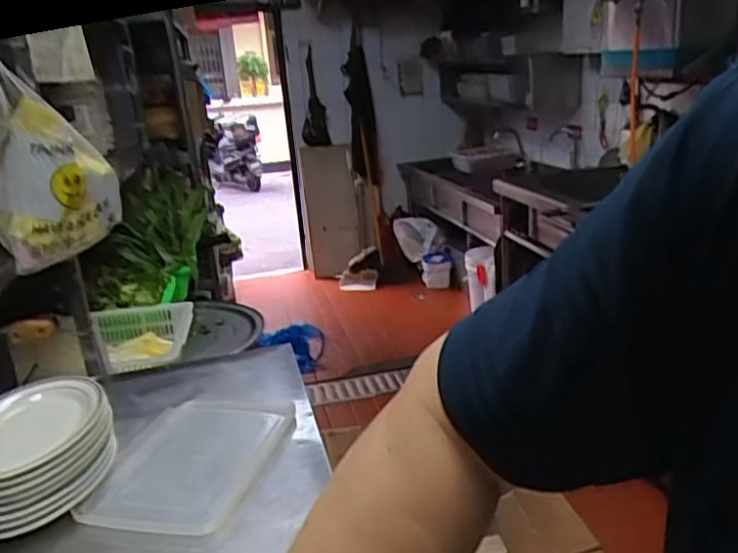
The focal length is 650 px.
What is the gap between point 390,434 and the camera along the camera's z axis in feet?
1.176

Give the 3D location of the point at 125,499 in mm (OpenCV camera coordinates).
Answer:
(-328, 302, 895)

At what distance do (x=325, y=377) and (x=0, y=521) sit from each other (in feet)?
6.583

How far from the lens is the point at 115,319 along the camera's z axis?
66.04 inches

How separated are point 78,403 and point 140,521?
0.243m

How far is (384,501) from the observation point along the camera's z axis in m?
0.339

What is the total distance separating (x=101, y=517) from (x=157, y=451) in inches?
5.61

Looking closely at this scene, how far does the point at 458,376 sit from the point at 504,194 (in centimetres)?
247.0

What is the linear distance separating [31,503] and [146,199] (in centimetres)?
141.9

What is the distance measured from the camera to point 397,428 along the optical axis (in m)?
0.358

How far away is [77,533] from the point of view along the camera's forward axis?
85.9cm

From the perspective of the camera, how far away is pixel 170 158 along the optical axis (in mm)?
2386

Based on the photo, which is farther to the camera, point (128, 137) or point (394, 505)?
point (128, 137)

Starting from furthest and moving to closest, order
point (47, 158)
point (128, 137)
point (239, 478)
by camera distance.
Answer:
point (128, 137)
point (47, 158)
point (239, 478)

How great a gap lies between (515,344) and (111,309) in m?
1.568

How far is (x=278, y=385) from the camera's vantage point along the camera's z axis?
1.201 meters

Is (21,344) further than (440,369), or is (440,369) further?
(21,344)

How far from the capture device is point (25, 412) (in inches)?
36.21

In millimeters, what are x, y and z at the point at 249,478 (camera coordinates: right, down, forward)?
(-166, 282, 918)

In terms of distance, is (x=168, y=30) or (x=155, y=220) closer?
(x=155, y=220)

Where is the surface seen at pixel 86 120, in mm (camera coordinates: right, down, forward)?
(-911, -504, 2149)

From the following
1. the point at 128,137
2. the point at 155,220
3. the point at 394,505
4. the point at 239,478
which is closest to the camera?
the point at 394,505

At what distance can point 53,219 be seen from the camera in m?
1.127
